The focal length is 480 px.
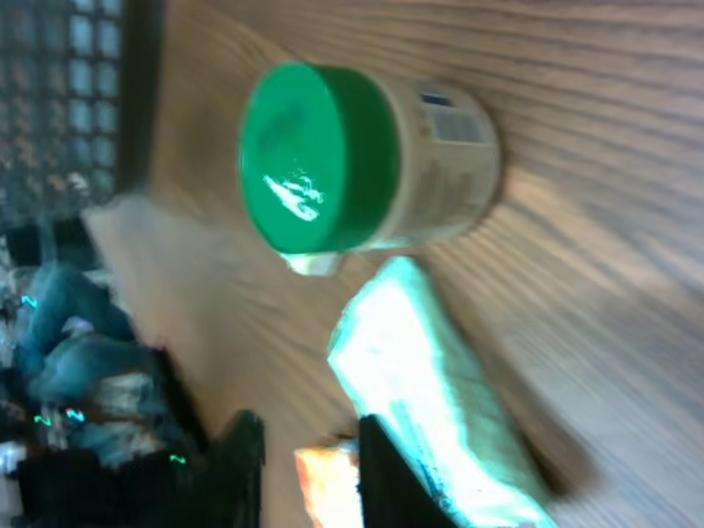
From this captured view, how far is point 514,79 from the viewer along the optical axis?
187 millimetres

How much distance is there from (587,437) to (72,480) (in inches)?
15.07

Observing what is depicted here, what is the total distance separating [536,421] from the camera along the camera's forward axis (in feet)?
0.644

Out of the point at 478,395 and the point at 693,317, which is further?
the point at 478,395

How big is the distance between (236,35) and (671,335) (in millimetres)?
324

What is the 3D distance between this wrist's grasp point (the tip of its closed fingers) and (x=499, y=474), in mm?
120

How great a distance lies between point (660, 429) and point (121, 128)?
1.633 ft

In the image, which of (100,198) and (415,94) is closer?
(415,94)

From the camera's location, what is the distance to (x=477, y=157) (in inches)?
6.96

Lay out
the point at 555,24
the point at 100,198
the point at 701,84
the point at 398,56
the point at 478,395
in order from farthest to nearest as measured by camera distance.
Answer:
the point at 100,198
the point at 398,56
the point at 478,395
the point at 555,24
the point at 701,84

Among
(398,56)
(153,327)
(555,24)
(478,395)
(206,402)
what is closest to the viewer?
(555,24)

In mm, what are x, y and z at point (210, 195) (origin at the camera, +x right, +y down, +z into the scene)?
(-124, -59, 408)

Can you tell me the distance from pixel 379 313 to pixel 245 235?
0.564 feet

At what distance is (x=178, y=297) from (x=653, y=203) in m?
0.443

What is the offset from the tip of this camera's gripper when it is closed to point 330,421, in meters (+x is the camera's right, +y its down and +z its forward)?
(-0.008, 0.066, 0.210)

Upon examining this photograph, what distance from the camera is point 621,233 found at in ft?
0.541

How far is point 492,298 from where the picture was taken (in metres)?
0.206

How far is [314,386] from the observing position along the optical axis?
0.314m

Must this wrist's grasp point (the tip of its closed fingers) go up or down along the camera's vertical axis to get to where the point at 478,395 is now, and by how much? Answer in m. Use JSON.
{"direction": "down", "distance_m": 0.021}

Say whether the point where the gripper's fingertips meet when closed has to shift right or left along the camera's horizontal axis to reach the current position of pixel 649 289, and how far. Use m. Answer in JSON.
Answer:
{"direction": "right", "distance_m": 0.103}

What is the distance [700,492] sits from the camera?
156 mm

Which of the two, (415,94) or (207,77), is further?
(207,77)

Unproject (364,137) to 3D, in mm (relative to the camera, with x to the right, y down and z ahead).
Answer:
(4, -38, 143)

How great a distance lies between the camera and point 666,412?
16.1cm

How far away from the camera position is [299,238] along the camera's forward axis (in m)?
0.161

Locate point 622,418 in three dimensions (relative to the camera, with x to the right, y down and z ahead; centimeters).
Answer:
(9.4, 5.4, 17.1)

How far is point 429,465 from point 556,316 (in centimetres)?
8.3
